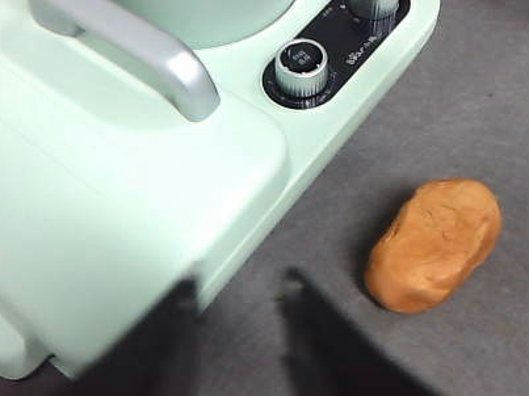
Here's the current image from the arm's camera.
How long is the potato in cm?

9.0

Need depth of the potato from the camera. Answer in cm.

32.9

